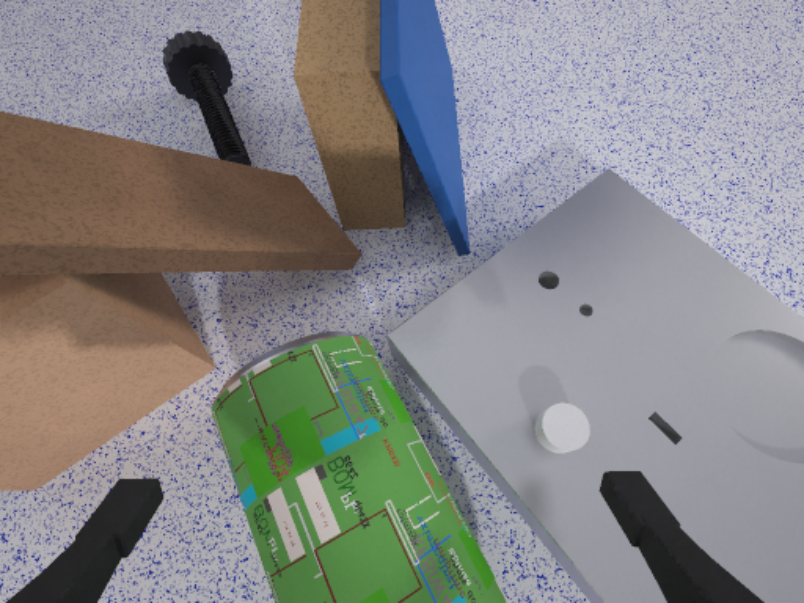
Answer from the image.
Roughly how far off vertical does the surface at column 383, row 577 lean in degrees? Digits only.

80

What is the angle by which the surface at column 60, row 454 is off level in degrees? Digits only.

90

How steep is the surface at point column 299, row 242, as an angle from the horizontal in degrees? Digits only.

49

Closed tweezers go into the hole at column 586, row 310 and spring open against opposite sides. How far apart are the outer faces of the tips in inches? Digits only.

0.2

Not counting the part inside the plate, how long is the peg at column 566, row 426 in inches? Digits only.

0.5

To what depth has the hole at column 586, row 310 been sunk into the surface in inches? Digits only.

0.2

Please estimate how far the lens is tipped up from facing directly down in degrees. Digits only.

24

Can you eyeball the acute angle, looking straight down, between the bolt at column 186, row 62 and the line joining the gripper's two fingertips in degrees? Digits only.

66

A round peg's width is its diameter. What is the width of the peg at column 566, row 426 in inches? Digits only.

0.6

